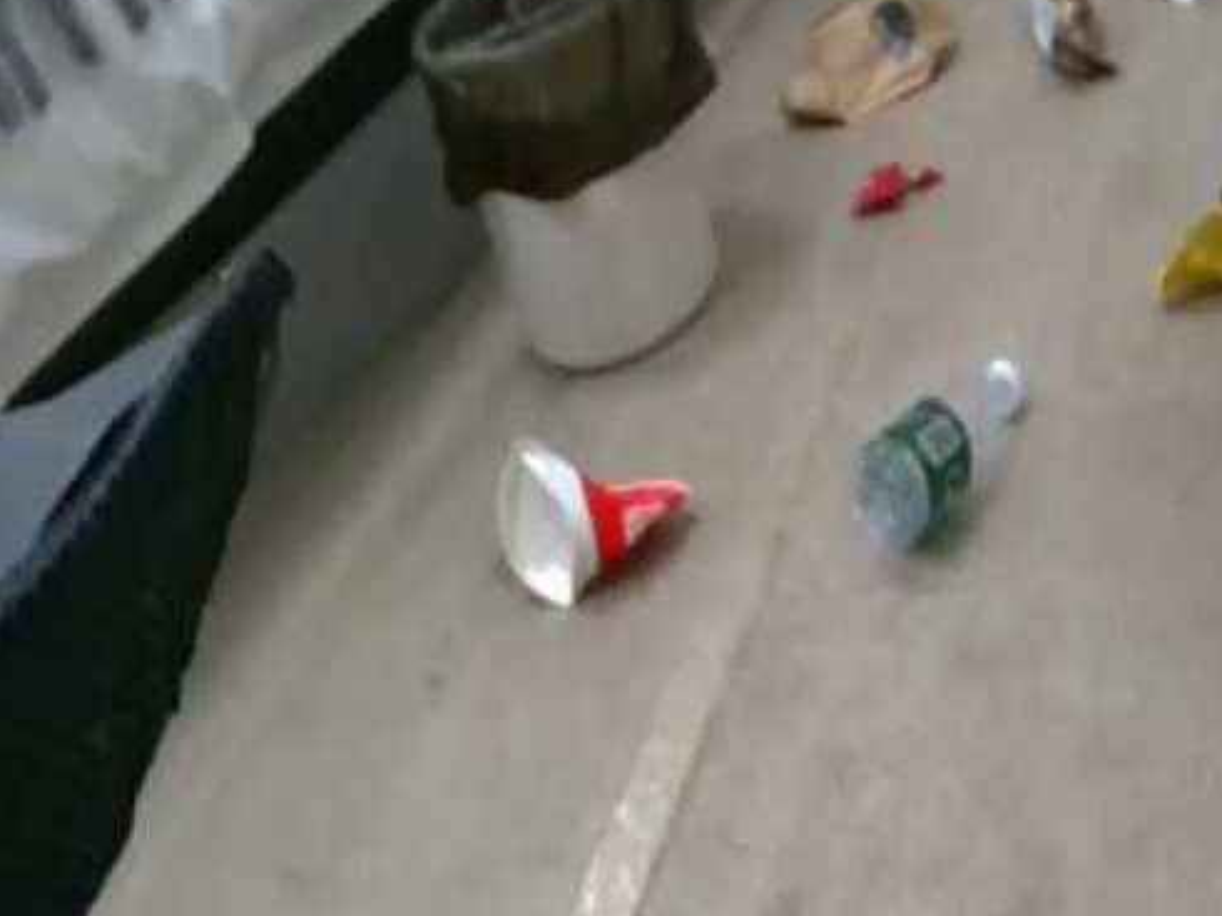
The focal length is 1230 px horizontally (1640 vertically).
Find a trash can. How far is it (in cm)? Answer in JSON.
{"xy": [563, 63], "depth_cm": 102.5}
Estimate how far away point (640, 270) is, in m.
1.12
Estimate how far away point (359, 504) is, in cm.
112.6
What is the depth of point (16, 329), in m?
0.91
